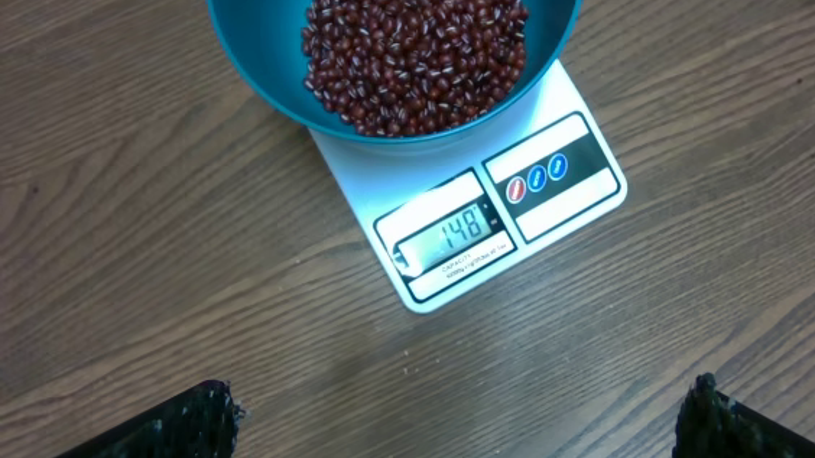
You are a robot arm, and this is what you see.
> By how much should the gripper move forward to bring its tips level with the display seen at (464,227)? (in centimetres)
18.2 cm
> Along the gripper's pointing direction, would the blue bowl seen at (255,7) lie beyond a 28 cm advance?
No
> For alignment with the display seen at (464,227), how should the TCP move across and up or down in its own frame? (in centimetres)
Right by 0.1 cm and down by 4.2 cm
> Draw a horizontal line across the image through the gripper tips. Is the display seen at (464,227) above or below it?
Above
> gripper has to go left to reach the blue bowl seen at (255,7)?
Yes
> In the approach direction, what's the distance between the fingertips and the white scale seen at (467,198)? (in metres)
0.189 m
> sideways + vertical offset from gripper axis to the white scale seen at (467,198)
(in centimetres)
Right by 0.2 cm and down by 2.6 cm
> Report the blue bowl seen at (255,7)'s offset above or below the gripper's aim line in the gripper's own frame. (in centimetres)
Up by 7.5 cm
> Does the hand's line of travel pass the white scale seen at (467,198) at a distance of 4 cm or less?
Yes
